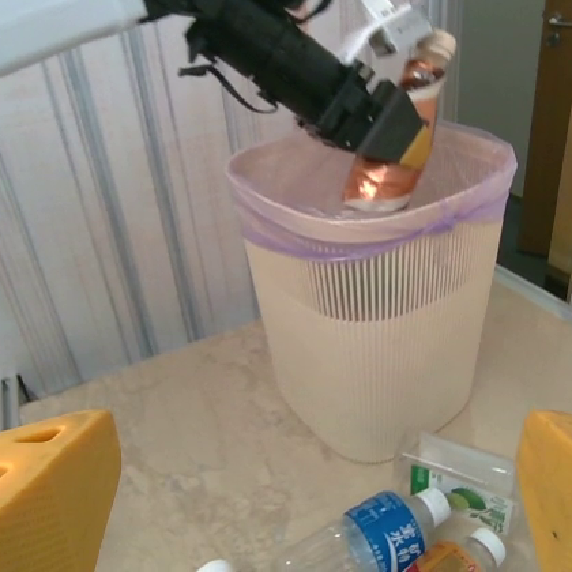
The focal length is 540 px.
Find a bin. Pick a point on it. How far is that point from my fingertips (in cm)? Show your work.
Where the fingertips would meet: at (317, 435), depth ≈ 9.4 cm
Bin: at (372, 328), depth ≈ 47.6 cm
Ahead = object depth − fingertip depth = 47.6 − 9.4 = 38.2 cm
Right of the fingertips ≈ 5.1 cm
Down from the fingertips ≈ 4.3 cm
Total distance = √(ahead² + right² + down²) = √(38.2² + 5.1² + 4.3²) = 38.8 cm
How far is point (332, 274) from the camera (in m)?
0.451
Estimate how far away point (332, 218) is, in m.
0.420
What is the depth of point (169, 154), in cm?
72.8
